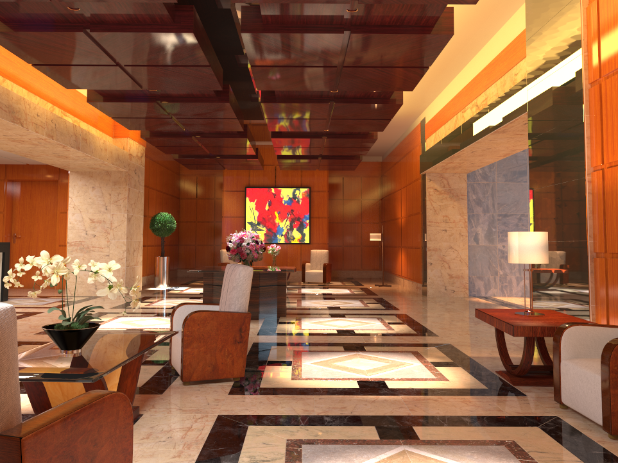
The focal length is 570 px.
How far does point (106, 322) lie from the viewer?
27.0 feet

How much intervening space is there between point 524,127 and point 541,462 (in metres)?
5.50

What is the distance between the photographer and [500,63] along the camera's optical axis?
781cm

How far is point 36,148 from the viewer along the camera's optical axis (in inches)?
374

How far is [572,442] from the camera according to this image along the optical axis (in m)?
3.42

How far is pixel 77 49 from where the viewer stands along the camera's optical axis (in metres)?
6.14

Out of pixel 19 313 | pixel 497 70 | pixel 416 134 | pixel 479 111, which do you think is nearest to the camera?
pixel 497 70

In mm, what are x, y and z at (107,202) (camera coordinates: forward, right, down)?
(12540, -4467, -649)

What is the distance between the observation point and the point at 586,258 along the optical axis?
5.39m

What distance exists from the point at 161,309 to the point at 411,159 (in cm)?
733

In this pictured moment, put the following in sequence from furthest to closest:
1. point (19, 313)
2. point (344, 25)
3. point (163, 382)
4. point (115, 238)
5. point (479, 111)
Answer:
1. point (115, 238)
2. point (19, 313)
3. point (479, 111)
4. point (344, 25)
5. point (163, 382)

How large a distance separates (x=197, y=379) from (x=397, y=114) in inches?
388

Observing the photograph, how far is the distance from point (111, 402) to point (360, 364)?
3675 millimetres

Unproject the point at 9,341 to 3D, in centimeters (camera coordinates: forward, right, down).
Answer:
(179, -94, 34)

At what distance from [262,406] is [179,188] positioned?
632 inches

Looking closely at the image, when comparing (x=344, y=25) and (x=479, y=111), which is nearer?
(x=344, y=25)

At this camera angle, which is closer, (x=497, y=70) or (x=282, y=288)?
(x=497, y=70)

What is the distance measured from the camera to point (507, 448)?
3.31 m

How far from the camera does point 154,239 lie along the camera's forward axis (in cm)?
1624

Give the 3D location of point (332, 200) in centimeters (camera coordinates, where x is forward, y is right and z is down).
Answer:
(1952, 81, -107)

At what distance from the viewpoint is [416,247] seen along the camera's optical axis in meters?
13.6

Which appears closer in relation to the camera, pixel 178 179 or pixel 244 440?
pixel 244 440

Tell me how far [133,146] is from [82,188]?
147cm
